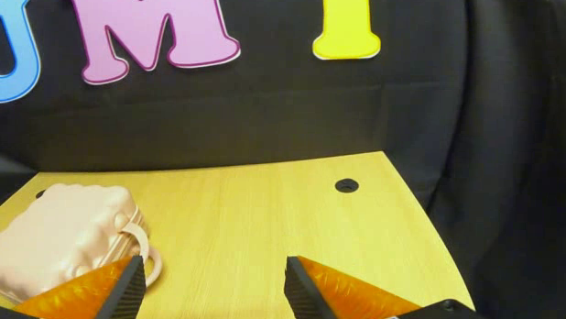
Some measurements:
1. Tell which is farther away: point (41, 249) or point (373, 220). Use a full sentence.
Between point (373, 220) and point (41, 249), the one that lies farther from the camera is point (373, 220).
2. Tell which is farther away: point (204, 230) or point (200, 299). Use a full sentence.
Between point (200, 299) and point (204, 230), the one that lies farther from the camera is point (204, 230).
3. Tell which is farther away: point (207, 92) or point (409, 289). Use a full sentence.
Between point (409, 289) and point (207, 92), the one that lies farther from the camera is point (207, 92).
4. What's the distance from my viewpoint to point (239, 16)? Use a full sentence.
The image puts point (239, 16) at a depth of 52.7 cm.
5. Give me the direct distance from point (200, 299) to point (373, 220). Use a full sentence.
distance from point (200, 299) to point (373, 220) is roughly 36.8 cm
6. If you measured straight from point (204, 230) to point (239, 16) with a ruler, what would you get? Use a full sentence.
The real-world distance between point (204, 230) and point (239, 16) is approximately 50.3 cm.
